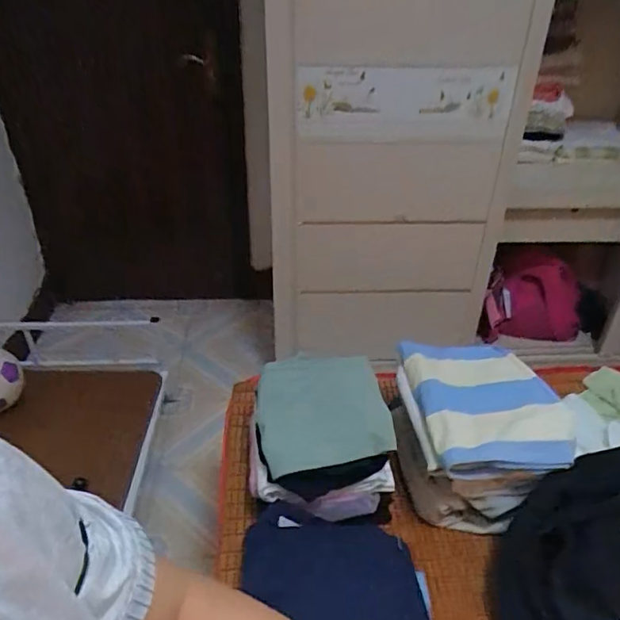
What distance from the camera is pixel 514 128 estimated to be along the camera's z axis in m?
1.652

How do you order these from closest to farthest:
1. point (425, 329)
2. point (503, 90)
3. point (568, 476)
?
point (568, 476), point (503, 90), point (425, 329)

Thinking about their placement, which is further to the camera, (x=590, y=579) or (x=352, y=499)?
(x=352, y=499)

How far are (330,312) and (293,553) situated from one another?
1.161 metres

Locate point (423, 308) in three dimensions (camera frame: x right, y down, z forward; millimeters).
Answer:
(409, -4, 1923)

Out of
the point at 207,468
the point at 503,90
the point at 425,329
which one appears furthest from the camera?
the point at 425,329

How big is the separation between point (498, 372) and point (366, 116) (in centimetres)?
86.6

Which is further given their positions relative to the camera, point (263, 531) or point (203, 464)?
point (203, 464)

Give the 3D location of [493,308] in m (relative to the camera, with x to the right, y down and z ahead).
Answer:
(0.755, -0.005, 2.201)

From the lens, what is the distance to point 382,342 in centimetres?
208.8

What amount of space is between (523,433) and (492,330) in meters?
1.427

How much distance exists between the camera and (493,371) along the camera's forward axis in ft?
3.483

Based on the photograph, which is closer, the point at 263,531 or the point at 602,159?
the point at 263,531

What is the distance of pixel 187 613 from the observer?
0.366 metres

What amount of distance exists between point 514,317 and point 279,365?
4.882 ft

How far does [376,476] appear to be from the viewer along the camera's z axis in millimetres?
938

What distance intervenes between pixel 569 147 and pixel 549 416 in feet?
5.044

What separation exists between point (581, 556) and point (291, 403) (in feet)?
1.705

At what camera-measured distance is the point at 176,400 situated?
75.98 inches

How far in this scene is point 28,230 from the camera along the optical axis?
83.25 inches

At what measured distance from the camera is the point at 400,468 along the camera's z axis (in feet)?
3.419

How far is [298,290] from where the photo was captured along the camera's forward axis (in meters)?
1.890

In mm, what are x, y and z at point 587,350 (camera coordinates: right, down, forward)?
(1141, 168, 2204)
